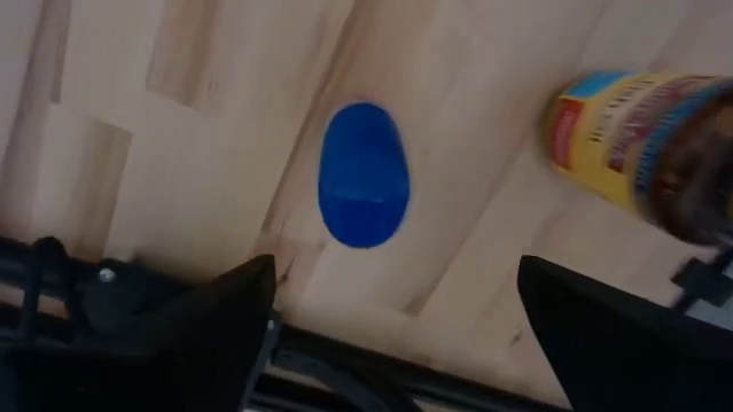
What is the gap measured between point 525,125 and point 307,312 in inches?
8.15

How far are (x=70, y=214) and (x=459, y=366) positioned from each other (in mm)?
318

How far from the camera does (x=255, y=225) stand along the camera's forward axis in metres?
0.256

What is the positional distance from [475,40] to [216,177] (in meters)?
0.183

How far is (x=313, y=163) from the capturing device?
0.796 feet

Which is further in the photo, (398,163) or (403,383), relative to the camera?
(403,383)

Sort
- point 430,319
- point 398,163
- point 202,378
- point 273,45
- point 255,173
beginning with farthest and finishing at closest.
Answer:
point 430,319, point 255,173, point 273,45, point 398,163, point 202,378

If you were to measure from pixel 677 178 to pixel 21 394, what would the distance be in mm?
199

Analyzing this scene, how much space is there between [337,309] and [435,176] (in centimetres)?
12.7

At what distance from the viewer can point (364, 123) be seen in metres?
0.163

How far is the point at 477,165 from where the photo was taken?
0.826 feet

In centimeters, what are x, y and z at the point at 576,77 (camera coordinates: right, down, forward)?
(13.3, -8.2, 23.4)

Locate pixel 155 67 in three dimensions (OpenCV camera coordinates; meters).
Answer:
(-0.122, -0.080, 0.214)

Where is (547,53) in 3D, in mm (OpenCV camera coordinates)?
(112, -94, 227)

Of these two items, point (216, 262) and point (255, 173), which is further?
point (216, 262)

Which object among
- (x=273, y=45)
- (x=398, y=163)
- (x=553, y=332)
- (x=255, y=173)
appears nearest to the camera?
(x=553, y=332)

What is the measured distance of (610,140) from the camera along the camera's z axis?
180 mm

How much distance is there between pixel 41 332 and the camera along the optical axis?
25.5cm

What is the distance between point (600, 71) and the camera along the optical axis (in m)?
0.231

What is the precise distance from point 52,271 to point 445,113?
280 millimetres

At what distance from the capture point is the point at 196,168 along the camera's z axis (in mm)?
238

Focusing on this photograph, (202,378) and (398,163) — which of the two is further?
(398,163)

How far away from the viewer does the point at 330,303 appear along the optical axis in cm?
28.5
